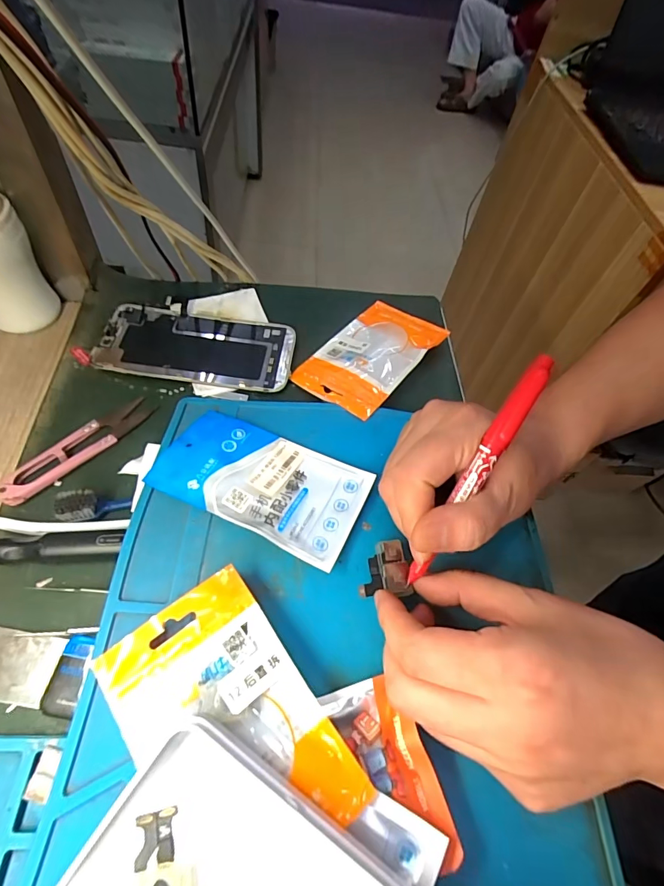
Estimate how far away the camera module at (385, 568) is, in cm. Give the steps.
Edge pixels: (397, 539), (397, 597)
Actual size across the line of sight ≈ 3.2 cm
Size in the image = 597 − 539 = 58 px
Focal length ≈ 420 px
Depth = focal length × actual size / size in the image = 420 × 3.2 / 58 = 23.2 cm
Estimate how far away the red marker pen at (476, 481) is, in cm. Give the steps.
Edge pixels: (549, 356), (408, 581)
Actual size across the line of sight ≈ 13.2 cm
Size in the image = √((549 − 408)² + (581 − 356)²) = 266 px
Depth = focal length × actual size / size in the image = 420 × 13.2 / 266 = 20.8 cm
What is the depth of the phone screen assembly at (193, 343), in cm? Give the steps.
Edge pixels: (103, 333), (292, 361)
Actual size across the line of sight ≈ 14.9 cm
Size in the image = √((292 − 103)² + (361 − 333)²) = 191 px
Depth = focal length × actual size / size in the image = 420 × 14.9 / 191 = 32.8 cm
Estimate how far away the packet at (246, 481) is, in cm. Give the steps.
Edge pixels: (161, 448), (348, 539)
Actual size across the line of sight ≈ 12.7 cm
Size in the image = √((348 − 161)² + (539 − 448)²) = 208 px
Depth = focal length × actual size / size in the image = 420 × 12.7 / 208 = 25.6 cm
